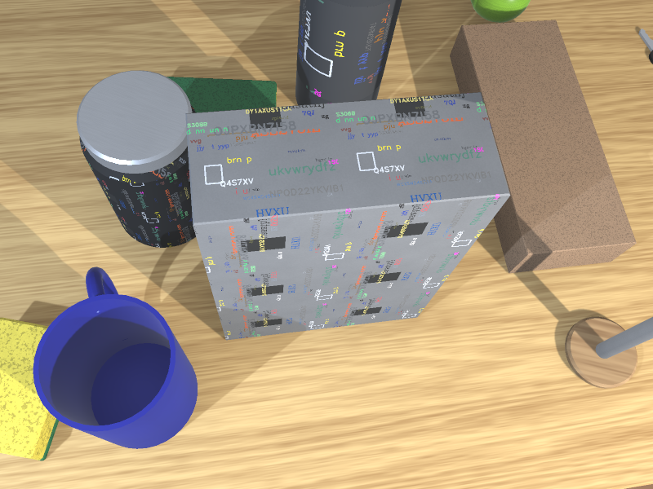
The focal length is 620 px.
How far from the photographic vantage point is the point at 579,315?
0.51 meters

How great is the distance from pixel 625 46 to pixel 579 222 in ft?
0.81

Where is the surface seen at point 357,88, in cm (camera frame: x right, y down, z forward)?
(2.5, -12.9, 51.2)

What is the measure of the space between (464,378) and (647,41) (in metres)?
0.41

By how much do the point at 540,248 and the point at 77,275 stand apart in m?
0.36

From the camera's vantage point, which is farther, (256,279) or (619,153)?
(619,153)

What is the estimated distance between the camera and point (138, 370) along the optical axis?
46.3cm

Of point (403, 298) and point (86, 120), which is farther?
point (403, 298)

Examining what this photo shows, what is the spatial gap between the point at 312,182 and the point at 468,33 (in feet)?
1.12

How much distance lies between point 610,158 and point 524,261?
0.531 ft

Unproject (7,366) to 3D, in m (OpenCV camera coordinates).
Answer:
(-0.222, 0.085, 0.432)

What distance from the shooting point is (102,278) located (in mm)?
411

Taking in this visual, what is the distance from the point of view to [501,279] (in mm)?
519

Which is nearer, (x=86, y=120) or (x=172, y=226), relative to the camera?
(x=86, y=120)

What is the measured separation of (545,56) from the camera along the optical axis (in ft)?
1.84

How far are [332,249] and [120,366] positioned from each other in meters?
0.22

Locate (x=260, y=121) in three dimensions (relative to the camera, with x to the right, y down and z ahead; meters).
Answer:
(-0.033, -0.061, 0.307)

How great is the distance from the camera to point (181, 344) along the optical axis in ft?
1.56

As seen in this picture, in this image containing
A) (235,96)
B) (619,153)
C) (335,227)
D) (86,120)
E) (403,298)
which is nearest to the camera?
(335,227)

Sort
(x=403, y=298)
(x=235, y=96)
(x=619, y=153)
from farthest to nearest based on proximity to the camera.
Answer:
(x=619, y=153)
(x=235, y=96)
(x=403, y=298)

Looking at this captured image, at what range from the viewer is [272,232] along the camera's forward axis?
0.30 m

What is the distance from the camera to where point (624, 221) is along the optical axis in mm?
500

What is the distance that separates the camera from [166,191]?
0.42 meters
